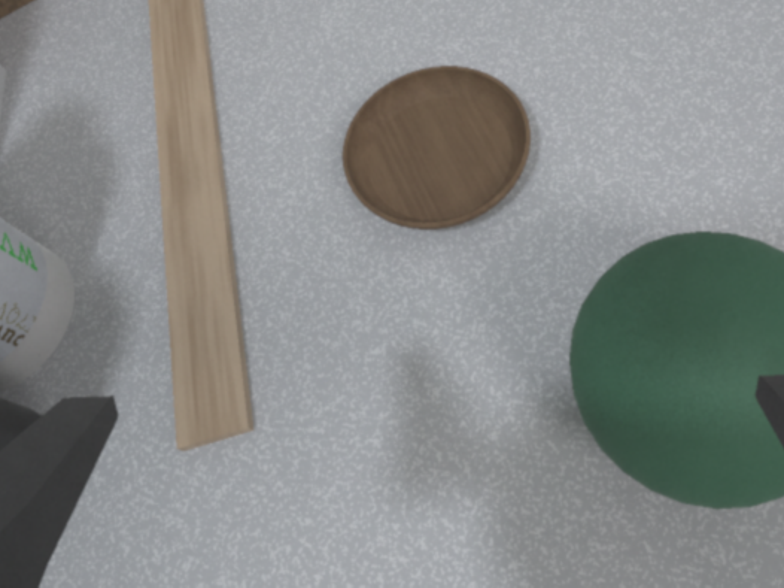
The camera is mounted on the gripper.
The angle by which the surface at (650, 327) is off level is 25°.
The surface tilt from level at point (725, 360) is 13°.
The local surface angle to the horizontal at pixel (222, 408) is 0°.
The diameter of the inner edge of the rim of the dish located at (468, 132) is 62 millimetres.
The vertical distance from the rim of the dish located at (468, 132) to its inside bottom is 9 millimetres.
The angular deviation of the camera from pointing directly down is 26°.
